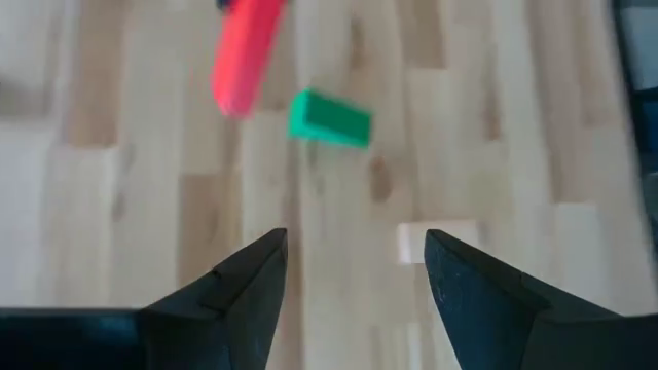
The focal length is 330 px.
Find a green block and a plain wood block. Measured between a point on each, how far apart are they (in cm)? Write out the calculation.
Green block: pixel (327, 119), depth: about 25.0 cm
Plain wood block: pixel (463, 229), depth: about 25.8 cm
Difference in the image plane: about 13.4 cm
Depth difference = 25.8 - 25.0 = 0.8 cm
Total distance = sqrt(difference in the image plane^2 + depth difference^2) = sqrt(13.4^2 + 0.8^2) = 13.4 cm
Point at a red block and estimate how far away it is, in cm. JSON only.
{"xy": [252, 20], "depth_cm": 14.1}
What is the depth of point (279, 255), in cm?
8.9
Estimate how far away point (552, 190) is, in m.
0.293
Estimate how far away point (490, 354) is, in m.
0.073
